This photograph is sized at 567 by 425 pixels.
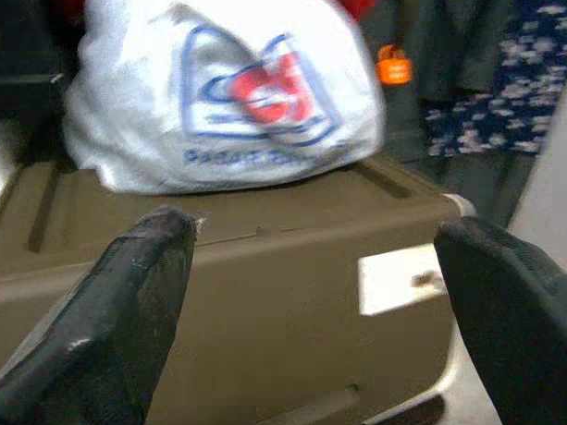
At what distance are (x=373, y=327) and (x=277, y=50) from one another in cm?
26.0

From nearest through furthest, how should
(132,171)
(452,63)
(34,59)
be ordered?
(34,59)
(132,171)
(452,63)

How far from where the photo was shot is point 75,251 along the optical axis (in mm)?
264

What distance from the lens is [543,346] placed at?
62 mm

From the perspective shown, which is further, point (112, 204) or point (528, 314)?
point (112, 204)

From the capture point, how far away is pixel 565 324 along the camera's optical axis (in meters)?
0.058

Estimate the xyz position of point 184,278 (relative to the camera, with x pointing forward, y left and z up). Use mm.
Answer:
(91, 24, -16)

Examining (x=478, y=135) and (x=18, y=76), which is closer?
(x=18, y=76)

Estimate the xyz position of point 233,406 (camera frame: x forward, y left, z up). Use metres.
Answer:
(0.289, 0.039, -0.151)

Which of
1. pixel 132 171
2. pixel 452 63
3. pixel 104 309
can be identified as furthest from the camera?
pixel 452 63

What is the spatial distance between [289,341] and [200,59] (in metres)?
0.254

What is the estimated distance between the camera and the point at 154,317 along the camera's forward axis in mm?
71

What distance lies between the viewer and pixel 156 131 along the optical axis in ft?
1.072

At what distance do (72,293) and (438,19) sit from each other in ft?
3.082

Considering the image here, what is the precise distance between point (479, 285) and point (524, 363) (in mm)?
17

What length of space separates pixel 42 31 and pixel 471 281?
351 millimetres

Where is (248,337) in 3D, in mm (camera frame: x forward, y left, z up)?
(279, 26, -94)

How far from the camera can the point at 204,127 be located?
1.111 feet

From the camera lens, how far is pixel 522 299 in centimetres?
6.6

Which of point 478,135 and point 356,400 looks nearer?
point 356,400

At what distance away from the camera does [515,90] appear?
3.160 ft

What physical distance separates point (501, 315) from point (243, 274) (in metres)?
0.210

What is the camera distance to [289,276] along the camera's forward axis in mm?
282
